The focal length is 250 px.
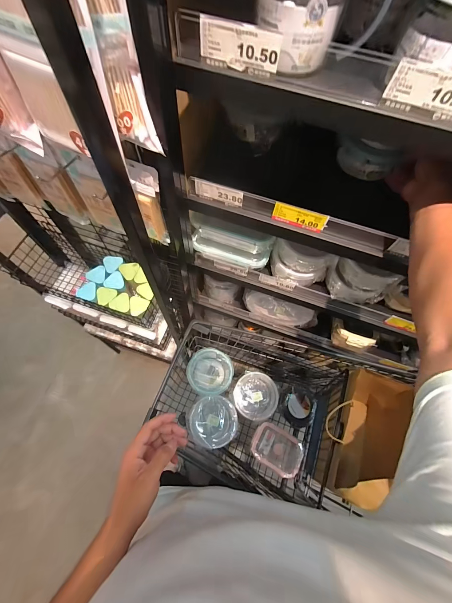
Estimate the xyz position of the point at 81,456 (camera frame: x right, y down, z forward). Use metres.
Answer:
(-0.713, 0.761, 1.249)

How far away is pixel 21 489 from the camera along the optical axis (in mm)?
1150

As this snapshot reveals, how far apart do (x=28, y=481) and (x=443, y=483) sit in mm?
1603

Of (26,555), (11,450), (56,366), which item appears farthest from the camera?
(56,366)

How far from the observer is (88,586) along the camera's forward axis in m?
0.281

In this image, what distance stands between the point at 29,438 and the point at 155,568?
4.444ft

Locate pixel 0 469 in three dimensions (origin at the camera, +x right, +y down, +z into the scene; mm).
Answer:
(-1046, 777, 1176)

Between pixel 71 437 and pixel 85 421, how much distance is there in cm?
8.4

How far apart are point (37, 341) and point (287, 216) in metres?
1.627

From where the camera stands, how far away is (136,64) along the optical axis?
0.862 feet

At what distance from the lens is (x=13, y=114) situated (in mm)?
287

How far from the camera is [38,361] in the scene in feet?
4.778

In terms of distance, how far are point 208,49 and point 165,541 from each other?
579mm

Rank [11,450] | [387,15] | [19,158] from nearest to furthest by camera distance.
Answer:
[387,15] < [19,158] < [11,450]

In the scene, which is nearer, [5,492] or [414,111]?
[414,111]

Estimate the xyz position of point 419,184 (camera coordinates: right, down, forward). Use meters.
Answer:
(0.293, -0.178, 0.385)

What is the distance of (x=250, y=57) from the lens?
283mm

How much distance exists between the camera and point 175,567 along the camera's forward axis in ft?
0.820

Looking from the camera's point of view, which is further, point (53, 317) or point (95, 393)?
point (53, 317)

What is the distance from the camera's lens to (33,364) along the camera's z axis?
4.742ft

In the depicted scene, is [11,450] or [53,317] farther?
[53,317]

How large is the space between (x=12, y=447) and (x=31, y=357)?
457mm

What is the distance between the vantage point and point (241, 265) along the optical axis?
624 millimetres
